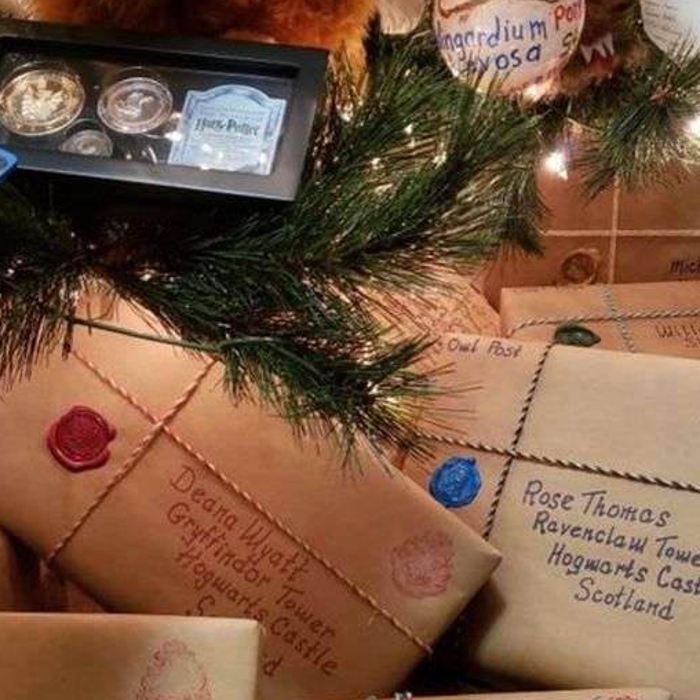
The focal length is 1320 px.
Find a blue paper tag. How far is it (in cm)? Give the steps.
Pixel: (229, 130)
Opposite edges: (175, 139), (281, 123)
Size in the image = sqrt((281 - 175)**2 + (139 - 123)**2) = 107 px
Actual size ~ 4.6 cm
Distance = focal length * actual size / size in the image = 1320 * 4.6 / 107 = 56.7 cm
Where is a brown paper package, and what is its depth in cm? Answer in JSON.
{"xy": [221, 516], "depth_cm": 69.8}
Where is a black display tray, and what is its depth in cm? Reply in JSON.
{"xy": [142, 109], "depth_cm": 58.2}
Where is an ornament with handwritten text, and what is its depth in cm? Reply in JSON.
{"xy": [509, 13], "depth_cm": 72.7}
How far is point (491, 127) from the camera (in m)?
0.58
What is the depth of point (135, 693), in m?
0.60
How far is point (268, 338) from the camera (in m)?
0.56
